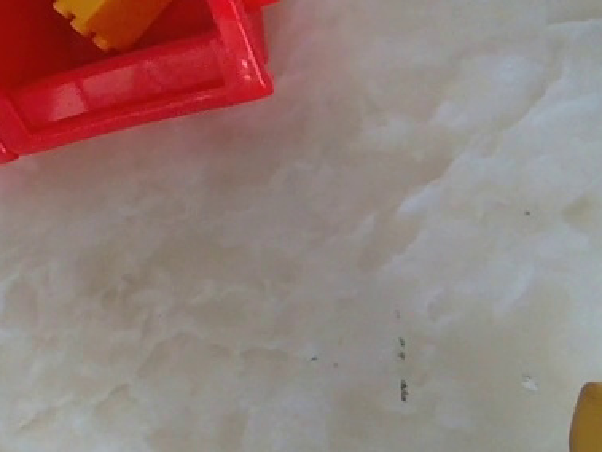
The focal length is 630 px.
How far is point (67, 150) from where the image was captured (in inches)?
11.42

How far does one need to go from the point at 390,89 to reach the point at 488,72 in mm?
36

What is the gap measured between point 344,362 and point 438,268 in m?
0.047

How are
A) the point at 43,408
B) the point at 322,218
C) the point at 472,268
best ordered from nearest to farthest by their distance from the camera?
the point at 472,268 < the point at 322,218 < the point at 43,408

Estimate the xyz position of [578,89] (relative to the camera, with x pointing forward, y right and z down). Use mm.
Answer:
(218, 96, -47)

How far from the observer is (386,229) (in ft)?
0.762

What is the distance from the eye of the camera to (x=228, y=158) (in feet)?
0.852

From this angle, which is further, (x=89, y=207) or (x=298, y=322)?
(x=89, y=207)

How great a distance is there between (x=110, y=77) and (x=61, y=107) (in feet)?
0.094

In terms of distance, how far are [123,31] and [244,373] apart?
0.159 metres

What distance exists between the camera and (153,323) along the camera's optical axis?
25.7 cm

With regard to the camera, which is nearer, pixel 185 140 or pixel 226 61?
pixel 226 61

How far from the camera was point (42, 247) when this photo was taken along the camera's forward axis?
0.284 metres

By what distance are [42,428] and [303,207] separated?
5.76 inches

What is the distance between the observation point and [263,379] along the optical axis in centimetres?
23.7

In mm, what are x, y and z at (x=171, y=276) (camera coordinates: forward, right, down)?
(259, -54, 21)

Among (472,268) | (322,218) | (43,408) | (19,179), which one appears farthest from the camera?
(19,179)

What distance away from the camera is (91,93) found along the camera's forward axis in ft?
0.788

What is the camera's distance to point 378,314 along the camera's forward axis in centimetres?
22.7

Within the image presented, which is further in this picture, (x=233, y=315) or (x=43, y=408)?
(x=43, y=408)

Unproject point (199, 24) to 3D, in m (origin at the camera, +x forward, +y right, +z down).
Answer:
(0.273, -0.045, -0.090)

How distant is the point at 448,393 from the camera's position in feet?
0.705

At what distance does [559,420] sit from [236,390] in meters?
0.111
